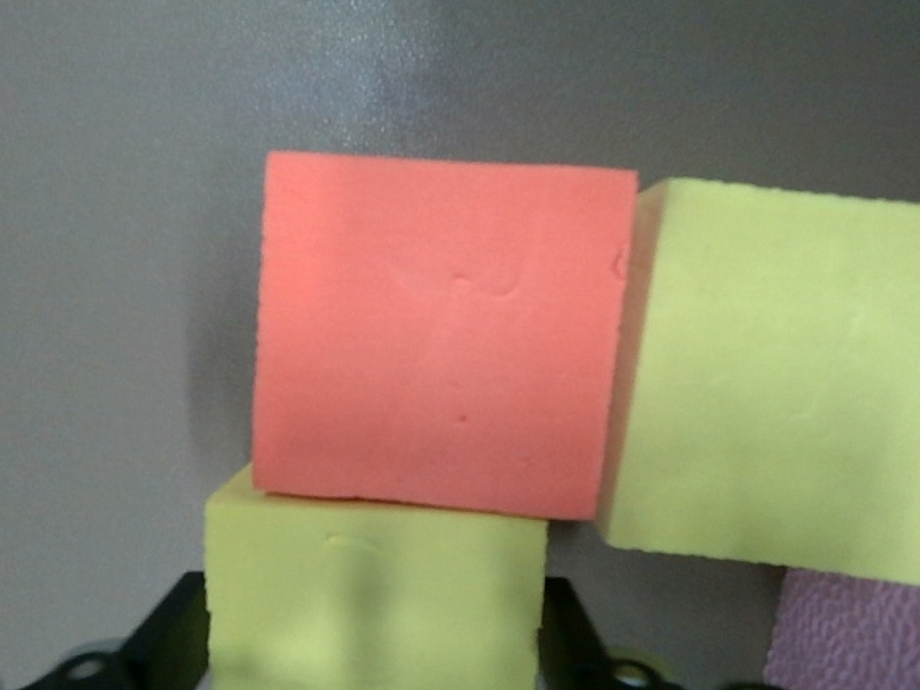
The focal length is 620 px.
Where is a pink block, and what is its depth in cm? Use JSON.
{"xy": [849, 663], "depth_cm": 13.8}
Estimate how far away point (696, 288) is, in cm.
10.0
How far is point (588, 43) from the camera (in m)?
0.148
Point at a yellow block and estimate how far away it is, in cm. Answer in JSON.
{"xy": [372, 631], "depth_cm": 11.6}
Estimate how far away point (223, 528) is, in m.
0.115
